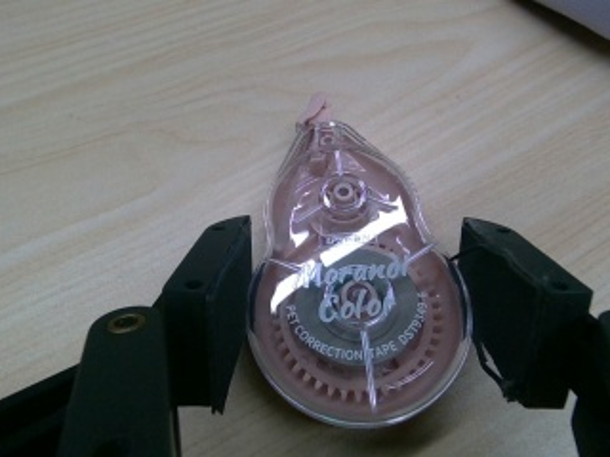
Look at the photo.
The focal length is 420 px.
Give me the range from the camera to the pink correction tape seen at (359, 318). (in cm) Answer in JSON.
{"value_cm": 7.8}
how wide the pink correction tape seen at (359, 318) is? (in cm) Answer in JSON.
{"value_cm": 4.3}
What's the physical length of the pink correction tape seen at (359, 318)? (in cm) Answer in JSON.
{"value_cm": 6.1}
